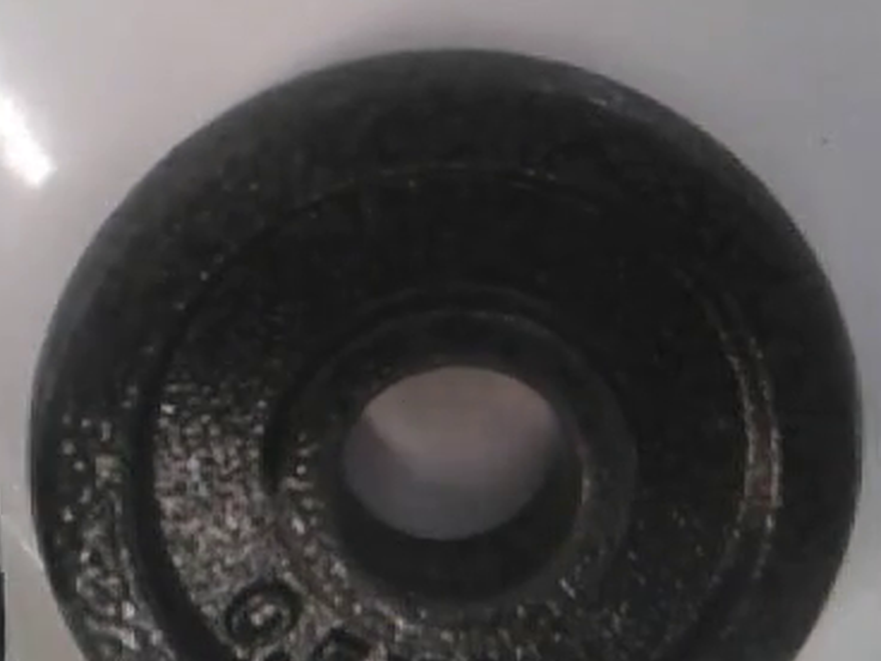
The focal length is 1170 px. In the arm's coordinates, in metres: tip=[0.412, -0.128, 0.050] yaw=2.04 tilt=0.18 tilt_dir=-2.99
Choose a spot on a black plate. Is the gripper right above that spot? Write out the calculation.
Black plate: at (446, 441)
Going straight down, the gripper lands at: (438, 455)
Offset right in the picture ~ 0.001 m
Offset up in the picture ~ 0.002 m
Picture right, in the arm's axes = (cos(yaw), sin(yaw)) = (cos(2.04), sin(2.04)) = (-0.452, 0.892)
Picture up, in the arm's axes = (-sin(yaw), cos(yaw)) = (-0.892, -0.452)
Move = offset right * picture right + offset up * picture up = 0.001 * (-0.452, 0.892) + 0.002 * (-0.892, -0.452) = (-0.002, 0.000) m
New position = tip + move = (0.412, -0.128) + (-0.002, 0.000) = (0.410, -0.128) m
Distance to move = sqrt((-0.002)**2 + 0.000**2) = 0.002 m
Lined up (within 0.02 m)? 0.002 < 0.02, so yes
